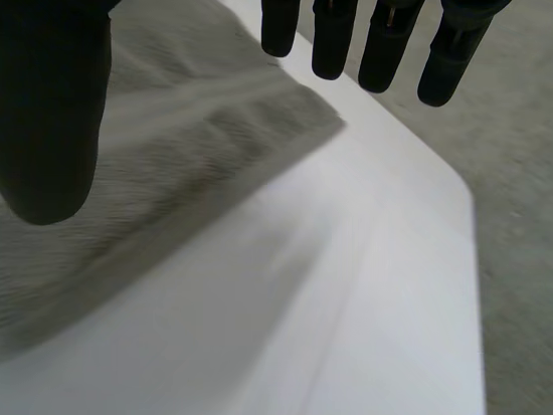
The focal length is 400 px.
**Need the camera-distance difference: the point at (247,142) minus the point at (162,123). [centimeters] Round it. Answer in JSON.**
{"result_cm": 5}

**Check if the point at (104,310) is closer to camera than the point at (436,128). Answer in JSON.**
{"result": true}

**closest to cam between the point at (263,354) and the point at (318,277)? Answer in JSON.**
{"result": "point at (263,354)"}

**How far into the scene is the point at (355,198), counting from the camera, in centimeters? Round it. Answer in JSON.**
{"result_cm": 36}

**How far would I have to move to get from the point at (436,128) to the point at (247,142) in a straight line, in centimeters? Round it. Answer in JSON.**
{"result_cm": 37}

